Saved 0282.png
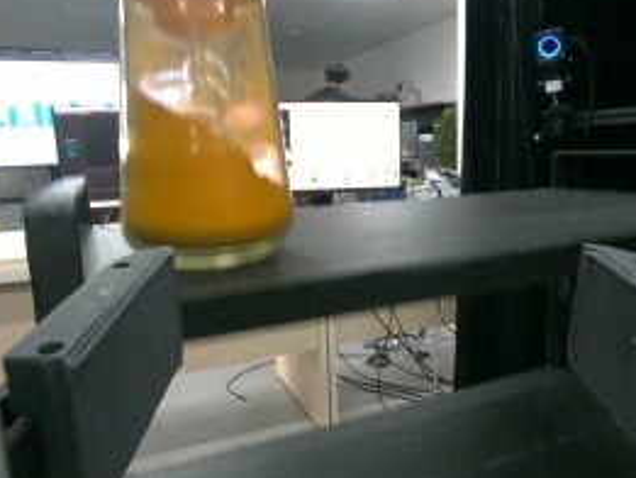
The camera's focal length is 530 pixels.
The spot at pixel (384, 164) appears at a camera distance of 192.1 centimetres.
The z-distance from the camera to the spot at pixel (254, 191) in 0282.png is 22.5 centimetres.
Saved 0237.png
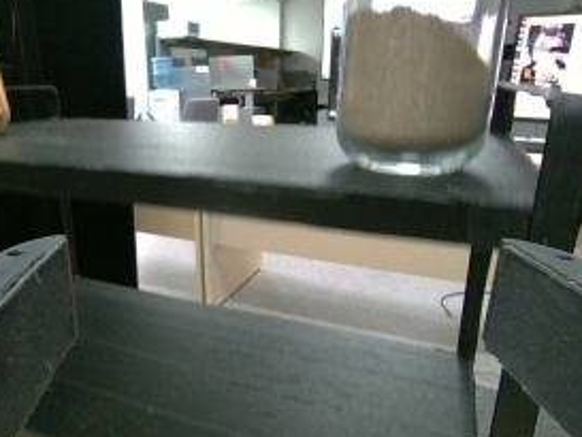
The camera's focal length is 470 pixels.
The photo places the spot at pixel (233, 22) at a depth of 594.9 centimetres.
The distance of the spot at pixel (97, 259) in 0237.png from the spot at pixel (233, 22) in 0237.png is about 517.9 centimetres.
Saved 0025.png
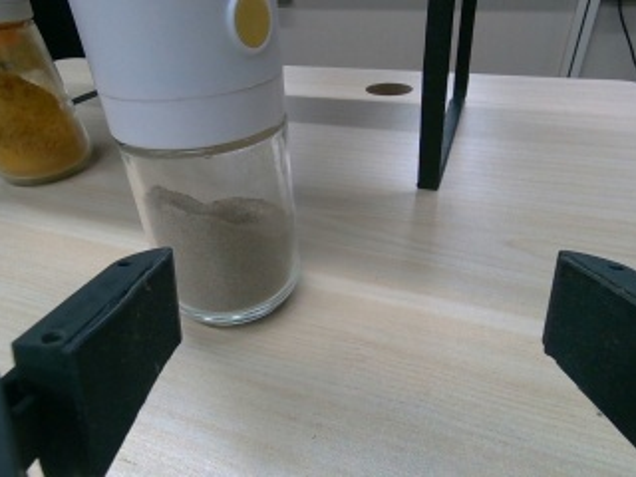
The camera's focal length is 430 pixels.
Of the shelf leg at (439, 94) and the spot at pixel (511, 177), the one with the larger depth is the spot at pixel (511, 177).
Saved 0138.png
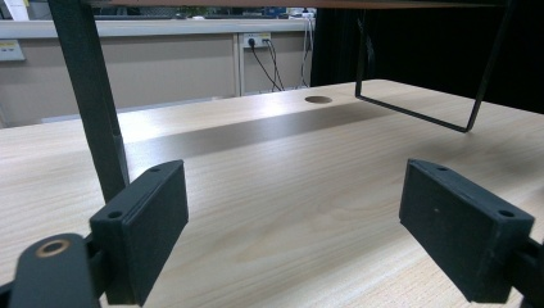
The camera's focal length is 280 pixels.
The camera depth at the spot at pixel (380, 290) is 16.6 centimetres.
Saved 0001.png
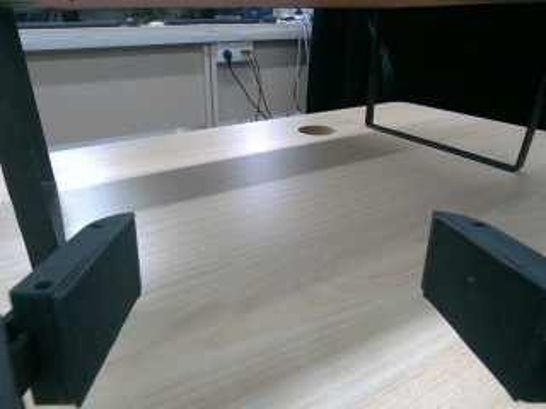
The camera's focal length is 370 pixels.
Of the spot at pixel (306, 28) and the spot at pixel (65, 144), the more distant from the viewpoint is the spot at pixel (306, 28).
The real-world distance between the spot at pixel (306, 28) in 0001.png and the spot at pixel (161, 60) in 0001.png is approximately 62.3 centimetres.
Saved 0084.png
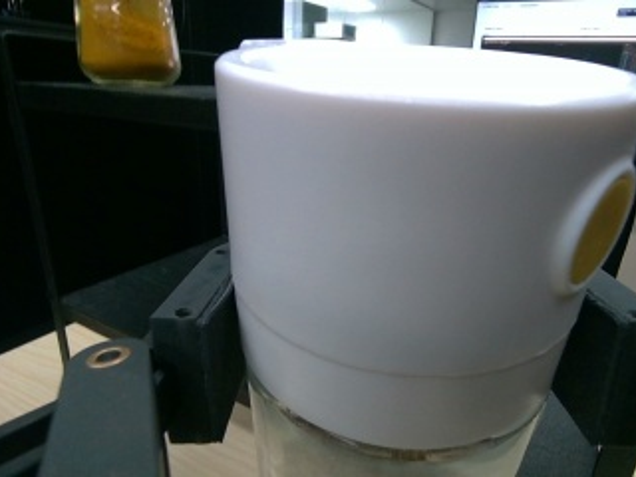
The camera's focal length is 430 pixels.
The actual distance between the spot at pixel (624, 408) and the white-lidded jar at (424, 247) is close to 5.3 centimetres.
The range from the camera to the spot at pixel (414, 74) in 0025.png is 65.2 centimetres.
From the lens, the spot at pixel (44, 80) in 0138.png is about 114.4 centimetres away.
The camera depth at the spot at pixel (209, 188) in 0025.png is 18.1 centimetres.
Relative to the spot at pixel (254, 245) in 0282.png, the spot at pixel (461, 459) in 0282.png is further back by 8.7 centimetres.
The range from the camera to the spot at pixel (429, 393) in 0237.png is 30.5 centimetres.
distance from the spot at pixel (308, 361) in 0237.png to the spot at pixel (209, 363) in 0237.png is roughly 6.9 centimetres
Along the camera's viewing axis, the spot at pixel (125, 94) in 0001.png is 130.8 centimetres out.
